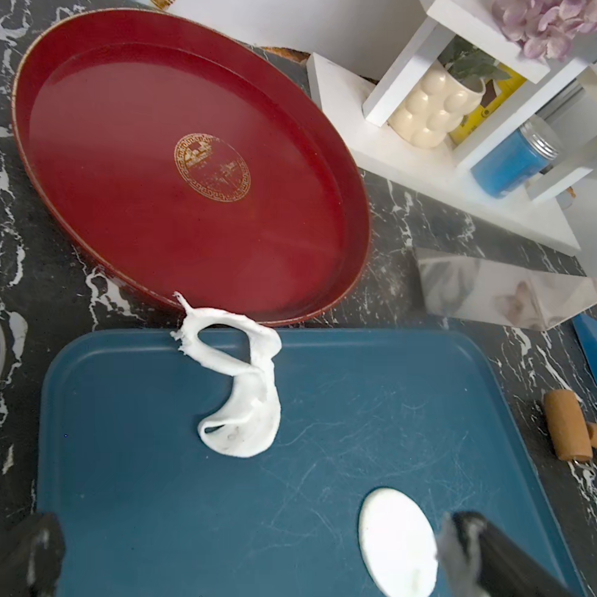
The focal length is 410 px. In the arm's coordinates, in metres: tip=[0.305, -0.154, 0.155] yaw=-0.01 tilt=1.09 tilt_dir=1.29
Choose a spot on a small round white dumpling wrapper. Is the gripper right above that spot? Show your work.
Small round white dumpling wrapper: at (398, 543)
Going straight down, the gripper lands at: (125, 554)
Gap right in the picture ≈ 0.176 m
Gap up in the picture ≈ 0.008 m
Picture right, in the arm's axes = (cos(yaw), sin(yaw)) = (cos(-0.01), sin(-0.01)) = (1.000, -0.010)
Picture up, in the arm's axes = (-sin(yaw), cos(yaw)) = (0.010, 1.000)
Move = gap right × picture right + gap up × picture up = 0.176 × (1.000, -0.010) + 0.008 × (0.010, 1.000) = (0.176, 0.006) m
Target = tip + move = (0.305, -0.154) + (0.176, 0.006) = (0.481, -0.148) m
Distance to move = √(0.176² + 0.006²) = 0.176 m
Lined up (within 0.02 m)? 0.176 ≥ 0.02, so no
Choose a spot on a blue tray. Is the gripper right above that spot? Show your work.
Blue tray: at (215, 576)
Going straight down, the gripper lands at: (125, 554)
Gap right in the picture ≈ 0.048 m
Gap up in the picture ≈ -0.010 m
Picture right, in the arm's axes = (cos(yaw), sin(yaw)) = (cos(-0.01), sin(-0.01)) = (1.000, -0.010)
Picture up, in the arm's axes = (-sin(yaw), cos(yaw)) = (0.010, 1.000)
Move = gap right × picture right + gap up × picture up = 0.048 × (1.000, -0.010) + (-0.010) × (0.010, 1.000) = (0.048, -0.010) m
Target = tip + move = (0.305, -0.154) + (0.048, -0.010) = (0.353, -0.164) m
Distance to move = √(0.048² + (-0.010)²) = 0.049 m
Lined up (within 0.02 m)? 0.049 ≥ 0.02, so no
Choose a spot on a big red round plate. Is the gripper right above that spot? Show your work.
Big red round plate: at (191, 167)
Going straight down, the gripper lands at: (125, 554)
Gap right in the picture ≈ 0.009 m
Gap up in the picture ≈ 0.264 m
Picture right, in the arm's axes = (cos(yaw), sin(yaw)) = (cos(-0.01), sin(-0.01)) = (1.000, -0.010)
Picture up, in the arm's axes = (-sin(yaw), cos(yaw)) = (0.010, 1.000)
Move = gap right × picture right + gap up × picture up = 0.009 × (1.000, -0.010) + 0.264 × (0.010, 1.000) = (0.012, 0.264) m
Target = tip + move = (0.305, -0.154) + (0.012, 0.264) = (0.317, 0.110) m
Distance to move = √(0.012² + 0.264²) = 0.264 m
Lined up (within 0.02 m)? 0.264 ≥ 0.02, so no
